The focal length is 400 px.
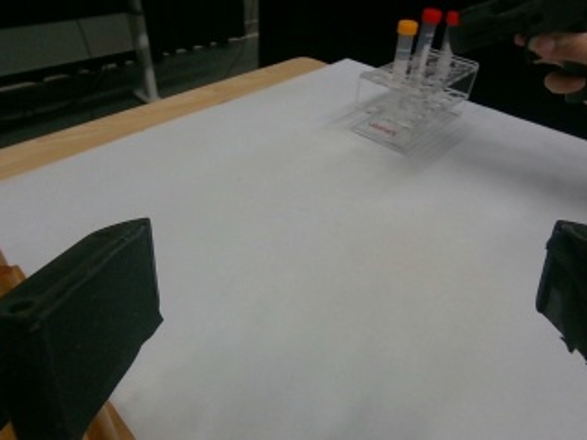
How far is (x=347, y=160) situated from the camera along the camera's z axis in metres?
0.441

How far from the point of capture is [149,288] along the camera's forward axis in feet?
0.280

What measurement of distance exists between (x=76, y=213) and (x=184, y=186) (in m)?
0.095

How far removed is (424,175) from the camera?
1.394 ft

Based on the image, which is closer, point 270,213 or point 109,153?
point 270,213

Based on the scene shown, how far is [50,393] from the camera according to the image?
0.059 meters

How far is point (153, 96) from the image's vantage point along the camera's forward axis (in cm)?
184.0

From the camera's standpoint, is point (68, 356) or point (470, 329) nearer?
point (68, 356)

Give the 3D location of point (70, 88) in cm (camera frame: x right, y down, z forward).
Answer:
(-106.2, -62.7, 193.7)

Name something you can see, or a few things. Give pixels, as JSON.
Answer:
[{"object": "clear rack", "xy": [413, 101]}]

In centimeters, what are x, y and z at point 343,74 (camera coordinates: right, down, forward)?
(8.3, -23.9, 64.8)

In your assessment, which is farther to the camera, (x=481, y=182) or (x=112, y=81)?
(x=112, y=81)

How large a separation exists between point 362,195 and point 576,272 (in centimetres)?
31.9

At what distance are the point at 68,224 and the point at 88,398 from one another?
0.314m

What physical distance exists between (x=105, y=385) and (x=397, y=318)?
238 mm

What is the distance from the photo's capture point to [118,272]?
7.5cm

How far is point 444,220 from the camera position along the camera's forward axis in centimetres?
36.6

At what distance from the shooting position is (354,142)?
0.474 m
